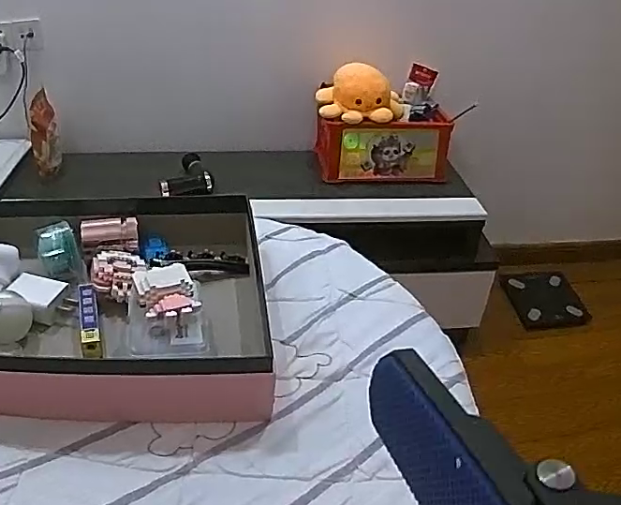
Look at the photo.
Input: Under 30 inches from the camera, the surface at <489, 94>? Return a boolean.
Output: False
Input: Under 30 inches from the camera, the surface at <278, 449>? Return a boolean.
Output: True
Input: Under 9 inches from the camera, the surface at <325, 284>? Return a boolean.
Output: False
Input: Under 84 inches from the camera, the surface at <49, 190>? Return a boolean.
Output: True
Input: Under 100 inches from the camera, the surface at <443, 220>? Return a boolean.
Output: True
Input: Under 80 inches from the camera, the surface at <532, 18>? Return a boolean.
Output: True
